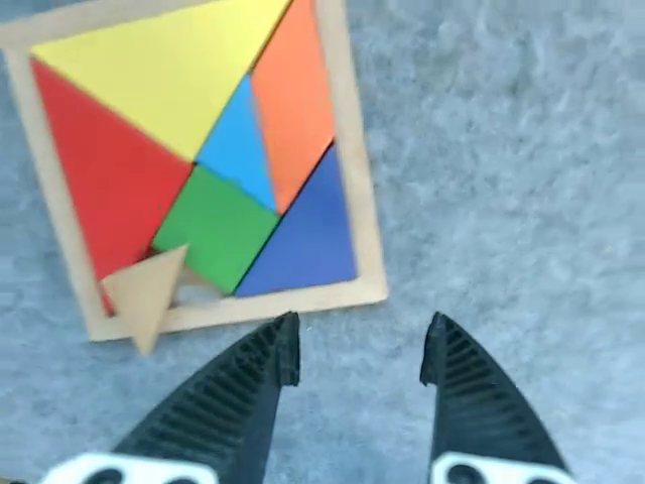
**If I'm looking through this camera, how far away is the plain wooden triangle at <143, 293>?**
17.0cm

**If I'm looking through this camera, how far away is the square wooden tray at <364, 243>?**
16.4cm

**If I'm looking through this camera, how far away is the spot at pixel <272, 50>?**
15.2cm

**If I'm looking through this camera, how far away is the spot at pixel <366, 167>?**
15.9cm

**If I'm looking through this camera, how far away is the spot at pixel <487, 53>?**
15.4cm

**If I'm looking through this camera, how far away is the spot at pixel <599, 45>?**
15.1cm

